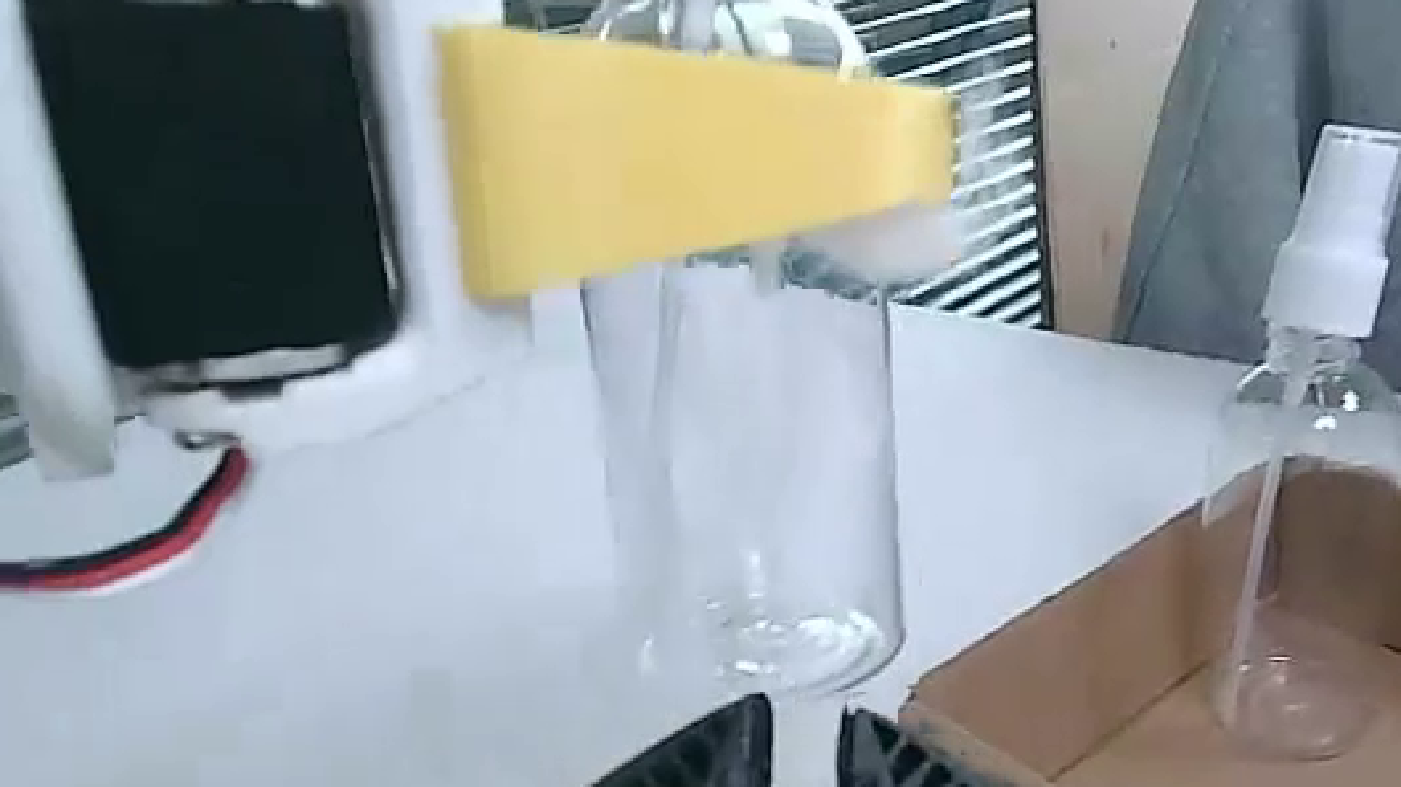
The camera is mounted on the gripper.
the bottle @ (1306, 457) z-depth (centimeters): 29.0
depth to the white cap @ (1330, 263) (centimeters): 26.8
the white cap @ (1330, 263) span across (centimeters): 2.0
